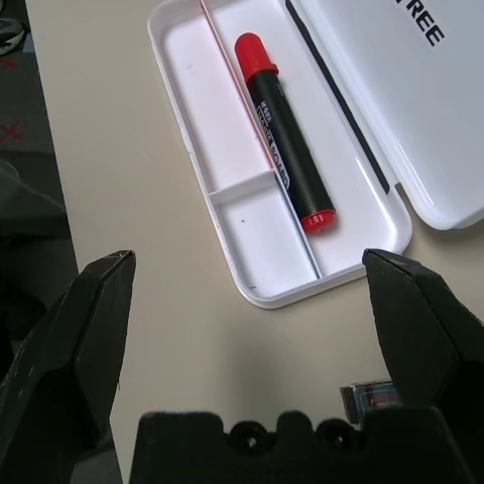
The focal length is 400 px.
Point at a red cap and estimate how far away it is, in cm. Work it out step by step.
Location: (250, 50)
Opposite edges: (238, 61), (265, 52)
Span in pixels = √((265 - 238)² + (61 - 52)²) = 28 px
Real span ≈ 1.6 cm
Distance from the camera = focal length · real span / span in pixels = 400 · 1.6 / 28 = 22.9 cm
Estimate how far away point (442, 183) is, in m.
0.17
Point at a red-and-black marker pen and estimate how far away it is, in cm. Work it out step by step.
Location: (295, 165)
Opposite edges: (266, 139), (297, 126)
Span in pixels = √((297 - 266)² + (139 - 126)²) = 34 px
Real span ≈ 1.7 cm
Distance from the camera = focal length · real span / span in pixels = 400 · 1.7 / 34 = 20.0 cm
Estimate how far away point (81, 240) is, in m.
0.23
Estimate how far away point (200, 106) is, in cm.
24.3
